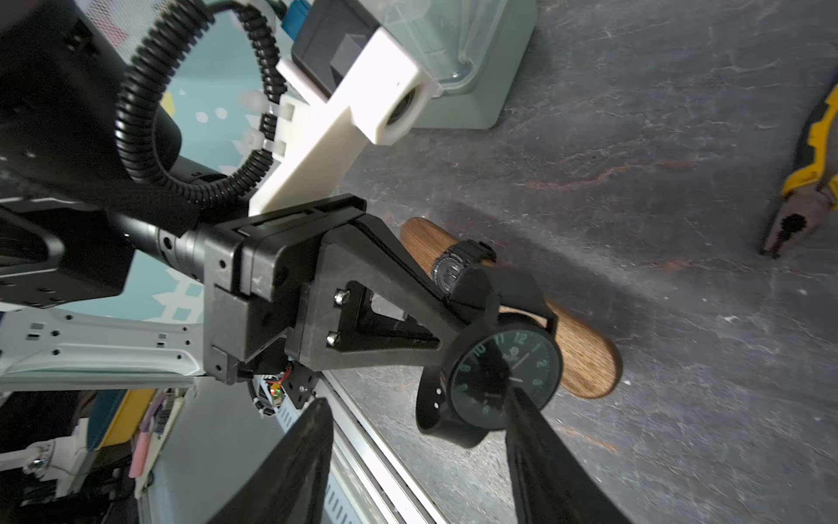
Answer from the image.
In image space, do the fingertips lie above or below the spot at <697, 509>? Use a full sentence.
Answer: The fingertips appear above the spot at <697, 509> in the image.
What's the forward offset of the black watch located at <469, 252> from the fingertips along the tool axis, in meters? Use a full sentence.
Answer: For the fingertips to be even with the black watch located at <469, 252>, the arm must advance 0.20 m.
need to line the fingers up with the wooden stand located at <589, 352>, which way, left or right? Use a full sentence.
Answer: Horizontally, the wooden stand located at <589, 352> is offset from the gripper to the right.
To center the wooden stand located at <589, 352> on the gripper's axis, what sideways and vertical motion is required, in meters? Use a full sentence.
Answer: The gripper should go 0.14 m to the right and 0.08 m down.
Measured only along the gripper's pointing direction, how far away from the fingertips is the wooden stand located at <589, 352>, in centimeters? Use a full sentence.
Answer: Only counting the approach direction, the wooden stand located at <589, 352> is forward of the fingertip plane by 11 cm.
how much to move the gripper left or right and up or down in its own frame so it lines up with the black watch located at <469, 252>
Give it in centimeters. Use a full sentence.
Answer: It's 6 cm to the right and 4 cm down in the gripper's frame.
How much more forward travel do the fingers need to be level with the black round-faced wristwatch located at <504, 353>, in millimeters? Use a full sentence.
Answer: Projected onto the approach axis, the distance from the fingertips to the black round-faced wristwatch located at <504, 353> comes to 14 mm.
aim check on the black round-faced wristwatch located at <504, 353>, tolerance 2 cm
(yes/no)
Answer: no
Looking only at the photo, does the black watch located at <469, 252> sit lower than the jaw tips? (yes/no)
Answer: No.
